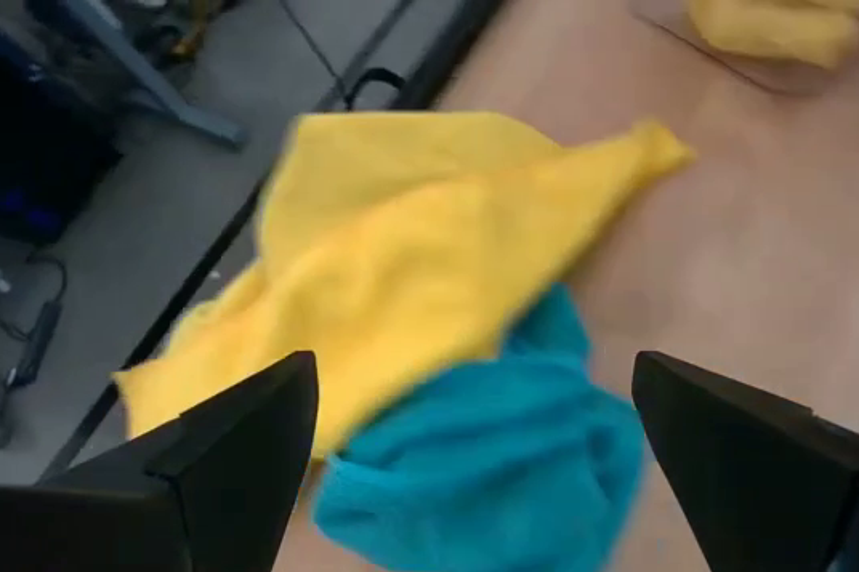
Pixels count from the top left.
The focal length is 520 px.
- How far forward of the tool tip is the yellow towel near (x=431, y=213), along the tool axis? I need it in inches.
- 5.1 inches
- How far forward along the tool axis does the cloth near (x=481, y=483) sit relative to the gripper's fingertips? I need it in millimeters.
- 61 millimeters
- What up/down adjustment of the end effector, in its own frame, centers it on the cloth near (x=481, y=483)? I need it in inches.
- 3.0 inches down
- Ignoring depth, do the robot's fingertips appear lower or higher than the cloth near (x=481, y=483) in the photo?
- higher
